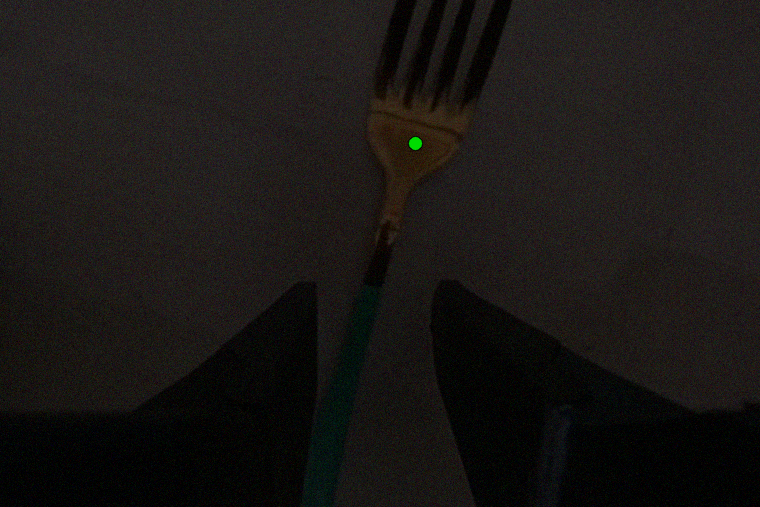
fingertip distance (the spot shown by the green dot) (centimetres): 4
